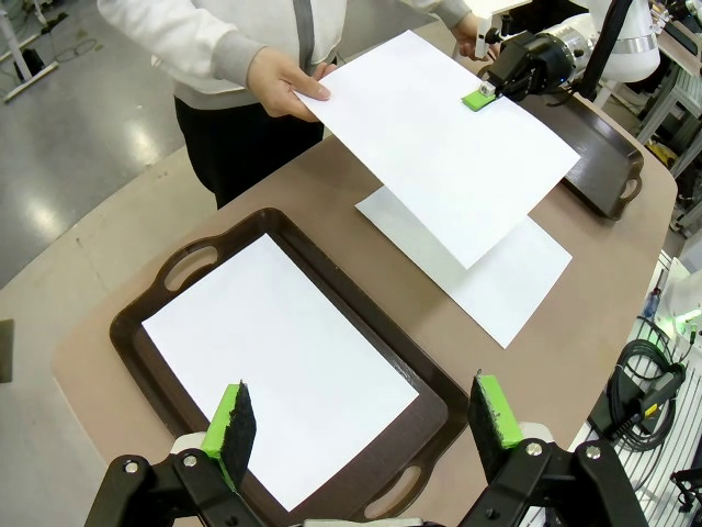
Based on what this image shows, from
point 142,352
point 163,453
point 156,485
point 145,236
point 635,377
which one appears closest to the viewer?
point 156,485

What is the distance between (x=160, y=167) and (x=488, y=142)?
165.7 centimetres

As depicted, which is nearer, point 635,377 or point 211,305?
point 211,305

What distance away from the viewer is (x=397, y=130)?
434 millimetres

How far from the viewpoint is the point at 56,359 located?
439 mm

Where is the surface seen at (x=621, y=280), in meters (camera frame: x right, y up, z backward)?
(0.469, -0.021, -0.575)

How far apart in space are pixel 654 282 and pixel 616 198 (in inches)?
11.03

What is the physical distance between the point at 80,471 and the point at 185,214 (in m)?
1.127

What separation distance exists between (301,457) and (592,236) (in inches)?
23.14

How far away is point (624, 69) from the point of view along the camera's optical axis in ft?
1.368

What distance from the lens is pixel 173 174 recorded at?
1.656 m

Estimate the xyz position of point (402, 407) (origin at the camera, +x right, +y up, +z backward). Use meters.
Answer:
(0.062, -0.168, -0.457)

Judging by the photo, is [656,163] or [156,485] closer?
[156,485]

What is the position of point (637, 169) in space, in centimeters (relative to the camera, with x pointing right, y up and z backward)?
(61.5, 21.1, -67.2)

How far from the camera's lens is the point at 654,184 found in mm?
700

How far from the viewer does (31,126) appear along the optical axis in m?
1.761

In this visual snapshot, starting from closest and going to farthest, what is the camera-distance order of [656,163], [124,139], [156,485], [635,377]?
[156,485]
[635,377]
[656,163]
[124,139]

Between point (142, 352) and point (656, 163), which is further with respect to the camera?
point (656, 163)

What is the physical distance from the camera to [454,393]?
45.5 centimetres

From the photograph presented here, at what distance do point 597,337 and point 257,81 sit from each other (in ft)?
1.976

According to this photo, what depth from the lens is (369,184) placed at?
0.606 m

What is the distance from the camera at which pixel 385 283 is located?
20.98 inches

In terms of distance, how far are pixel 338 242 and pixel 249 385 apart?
231mm
